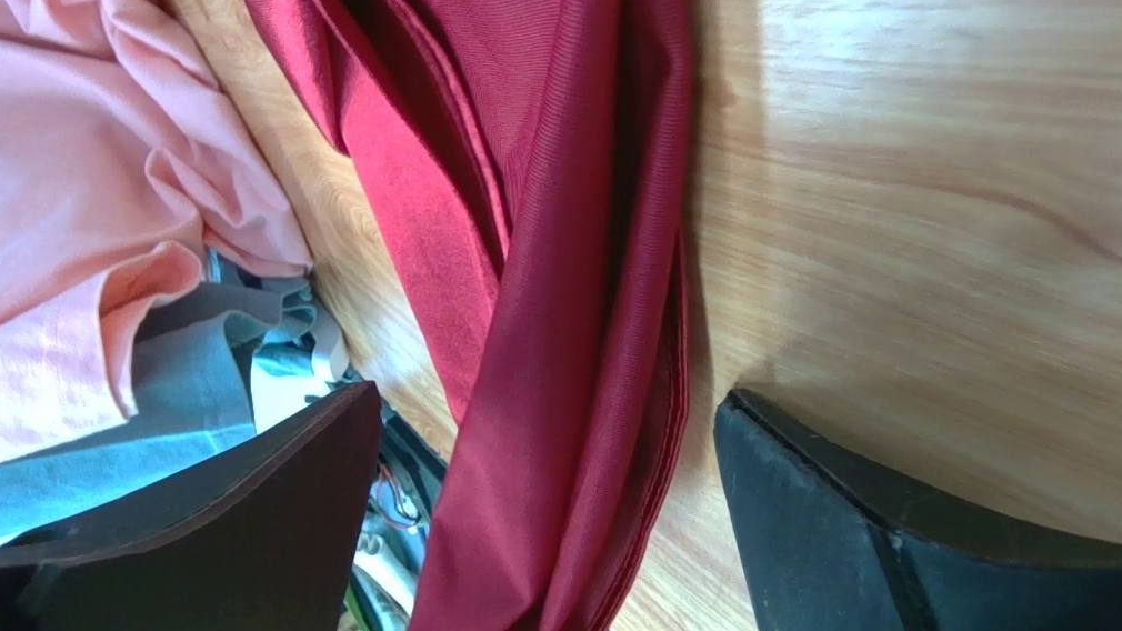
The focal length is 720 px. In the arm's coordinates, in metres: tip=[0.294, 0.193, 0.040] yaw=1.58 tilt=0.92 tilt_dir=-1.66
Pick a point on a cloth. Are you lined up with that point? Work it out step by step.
Cloth: pixel (477, 38)
Spot straight below the gripper: (551, 397)
Gap right in the image ≈ -0.055 m
Gap up in the image ≈ 0.052 m
Image right, in the arm's axes = (cos(yaw), sin(yaw)) = (cos(1.58), sin(1.58)) = (-0.009, 1.000)
Image up, in the arm's axes = (-sin(yaw), cos(yaw)) = (-1.000, -0.009)
Move = gap right * image right + gap up * image up = -0.055 * (-0.009, 1.000) + 0.052 * (-1.000, -0.009) = (-0.052, -0.055) m
Goal = tip + move = (0.294, 0.193) + (-0.052, -0.055) = (0.242, 0.138) m
Distance to move = sqrt((-0.052)^2 + (-0.055)^2) = 0.076 m
Lined up (within 0.02 m)? 0.076 >= 0.02, so no
